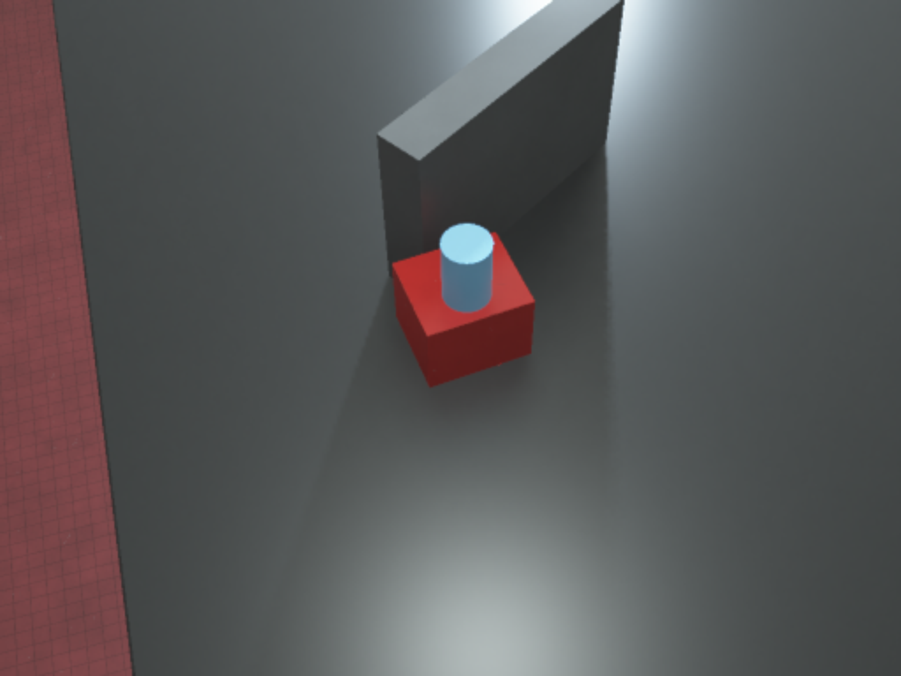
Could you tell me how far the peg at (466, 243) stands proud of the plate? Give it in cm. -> 4.6
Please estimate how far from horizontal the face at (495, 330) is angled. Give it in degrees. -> 90
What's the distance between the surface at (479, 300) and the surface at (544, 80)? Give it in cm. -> 15.5
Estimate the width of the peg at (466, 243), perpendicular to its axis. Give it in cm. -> 3.1
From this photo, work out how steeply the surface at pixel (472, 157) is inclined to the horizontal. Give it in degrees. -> 90
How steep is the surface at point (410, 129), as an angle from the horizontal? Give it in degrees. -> 0
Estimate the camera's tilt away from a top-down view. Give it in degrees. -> 37
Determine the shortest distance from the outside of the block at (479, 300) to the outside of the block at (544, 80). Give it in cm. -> 0.5
